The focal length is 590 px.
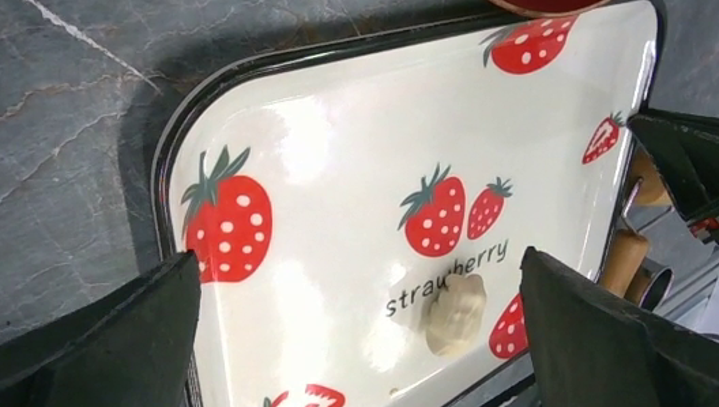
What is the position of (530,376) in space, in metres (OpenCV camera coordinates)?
(0.154, 0.155, 0.530)

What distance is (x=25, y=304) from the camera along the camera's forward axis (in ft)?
0.683

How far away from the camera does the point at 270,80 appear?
0.227 metres

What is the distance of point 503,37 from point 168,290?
23.7 centimetres

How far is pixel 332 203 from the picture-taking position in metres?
0.278

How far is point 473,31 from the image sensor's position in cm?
28.2

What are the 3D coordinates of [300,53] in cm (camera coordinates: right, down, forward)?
(-2.3, -5.9, 23.0)

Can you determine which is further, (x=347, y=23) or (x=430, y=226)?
(x=430, y=226)

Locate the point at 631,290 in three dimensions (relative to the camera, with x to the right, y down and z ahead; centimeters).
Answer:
(25.3, 8.1, 54.5)

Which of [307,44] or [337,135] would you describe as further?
[337,135]

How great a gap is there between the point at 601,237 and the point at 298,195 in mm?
306

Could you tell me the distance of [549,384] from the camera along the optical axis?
0.125m

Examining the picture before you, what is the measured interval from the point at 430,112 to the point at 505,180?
9.4 cm

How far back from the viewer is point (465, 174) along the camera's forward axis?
1.099 feet

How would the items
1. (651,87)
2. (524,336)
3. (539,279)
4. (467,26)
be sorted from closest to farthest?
(539,279)
(467,26)
(651,87)
(524,336)

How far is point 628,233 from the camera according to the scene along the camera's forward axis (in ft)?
1.650

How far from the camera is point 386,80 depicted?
0.875 feet

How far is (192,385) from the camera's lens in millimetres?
267

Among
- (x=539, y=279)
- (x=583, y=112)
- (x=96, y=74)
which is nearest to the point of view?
(x=539, y=279)

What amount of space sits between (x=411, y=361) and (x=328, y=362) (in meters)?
0.076

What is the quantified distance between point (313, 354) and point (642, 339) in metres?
0.244
